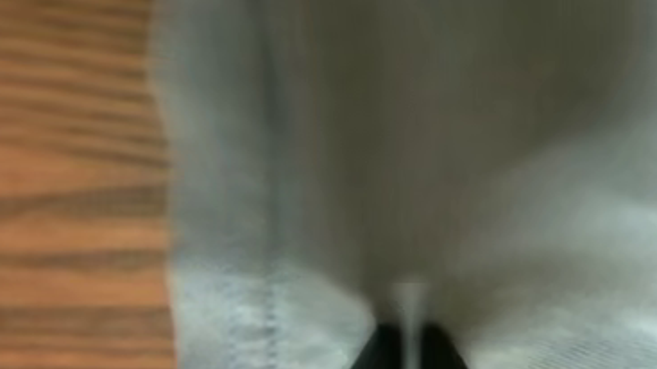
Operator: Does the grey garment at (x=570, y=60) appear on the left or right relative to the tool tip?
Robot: right
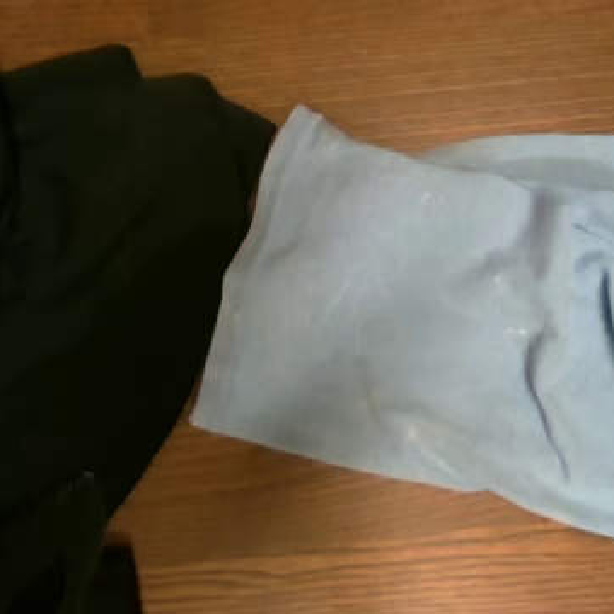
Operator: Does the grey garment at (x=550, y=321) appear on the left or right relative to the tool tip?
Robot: right
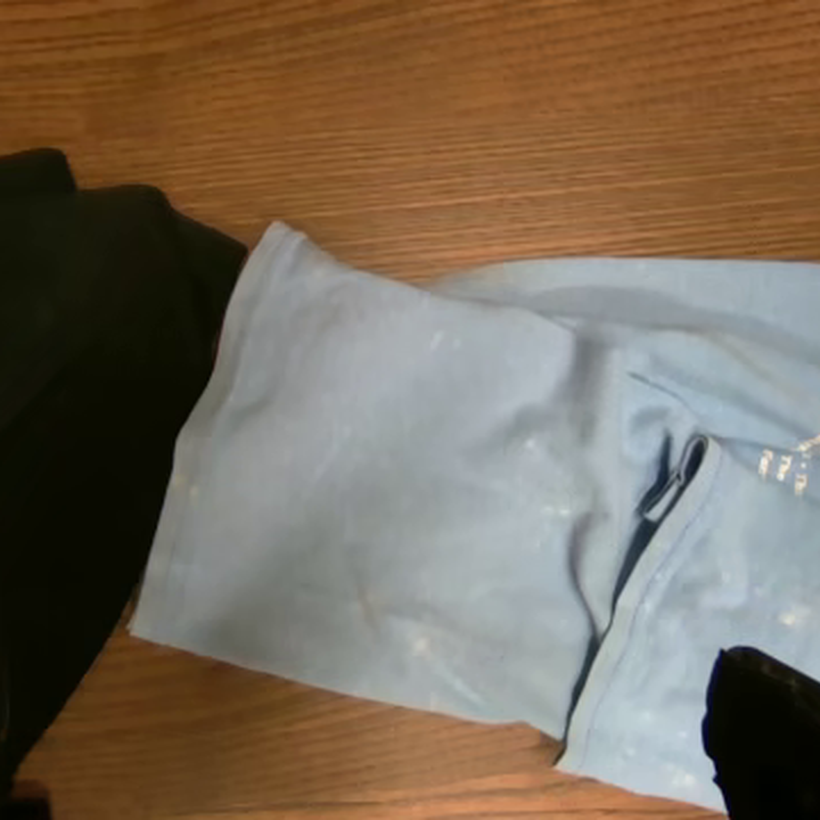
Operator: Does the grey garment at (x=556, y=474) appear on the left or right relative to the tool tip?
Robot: right
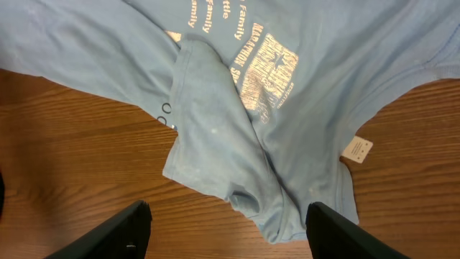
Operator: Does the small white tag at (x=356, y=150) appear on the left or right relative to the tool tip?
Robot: right
